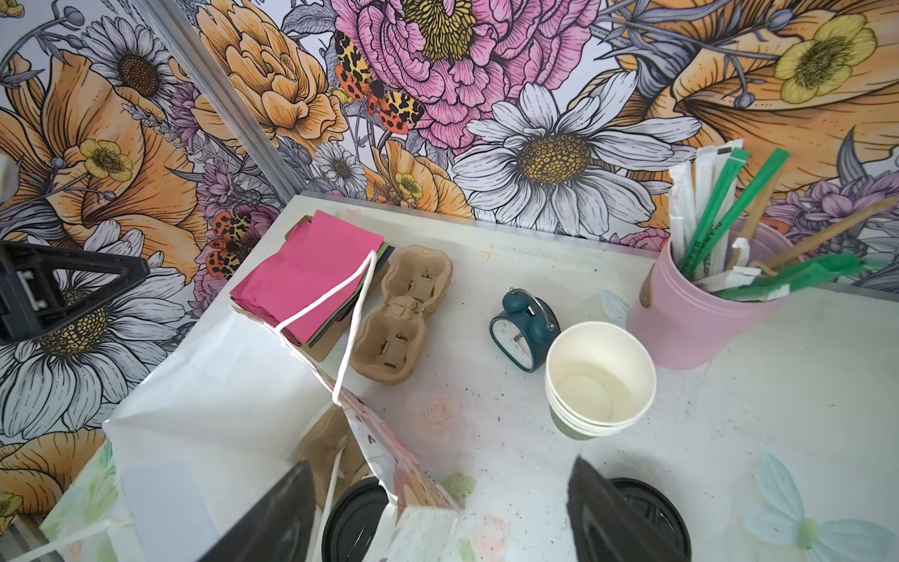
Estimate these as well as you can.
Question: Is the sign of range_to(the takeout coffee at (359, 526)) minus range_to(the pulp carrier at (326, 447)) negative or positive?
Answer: Negative

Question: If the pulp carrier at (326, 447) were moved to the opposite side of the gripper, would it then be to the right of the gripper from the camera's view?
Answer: Yes

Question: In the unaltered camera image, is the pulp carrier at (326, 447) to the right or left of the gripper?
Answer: Left

